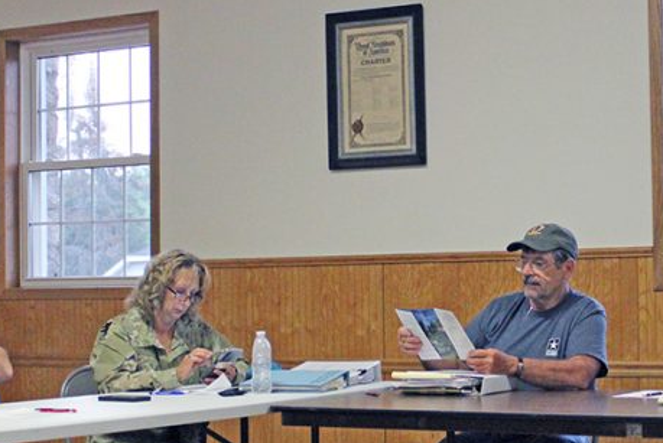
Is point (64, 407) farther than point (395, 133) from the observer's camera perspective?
No

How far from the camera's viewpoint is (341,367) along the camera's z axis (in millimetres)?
4350

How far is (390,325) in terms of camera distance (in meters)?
5.44

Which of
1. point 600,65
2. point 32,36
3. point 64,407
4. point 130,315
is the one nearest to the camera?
point 64,407

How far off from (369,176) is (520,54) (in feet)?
2.63

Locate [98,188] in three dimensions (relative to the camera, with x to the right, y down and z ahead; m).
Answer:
(-1.09, -0.16, 6.26)

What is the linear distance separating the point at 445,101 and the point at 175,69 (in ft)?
4.25

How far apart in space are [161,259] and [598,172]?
1838 mm

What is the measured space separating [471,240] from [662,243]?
77cm

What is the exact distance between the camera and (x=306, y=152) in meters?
5.65

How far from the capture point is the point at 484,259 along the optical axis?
527cm

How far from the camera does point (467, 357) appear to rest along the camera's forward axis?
3.94 meters

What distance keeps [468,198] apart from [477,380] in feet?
5.27

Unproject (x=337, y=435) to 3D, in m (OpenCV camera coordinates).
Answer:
(0.02, 0.89, 5.50)

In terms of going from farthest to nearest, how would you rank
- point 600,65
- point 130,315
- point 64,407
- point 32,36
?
point 32,36 → point 600,65 → point 130,315 → point 64,407

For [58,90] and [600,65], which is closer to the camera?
[600,65]

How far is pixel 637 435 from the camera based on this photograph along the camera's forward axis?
302 centimetres

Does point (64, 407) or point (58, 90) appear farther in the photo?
point (58, 90)

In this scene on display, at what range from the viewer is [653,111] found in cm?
499

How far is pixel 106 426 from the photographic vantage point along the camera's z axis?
3.06 meters

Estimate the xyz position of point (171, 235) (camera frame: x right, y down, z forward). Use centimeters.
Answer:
(-71, 6, 591)

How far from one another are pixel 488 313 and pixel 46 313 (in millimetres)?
2656

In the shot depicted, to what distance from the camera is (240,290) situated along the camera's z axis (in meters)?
5.76
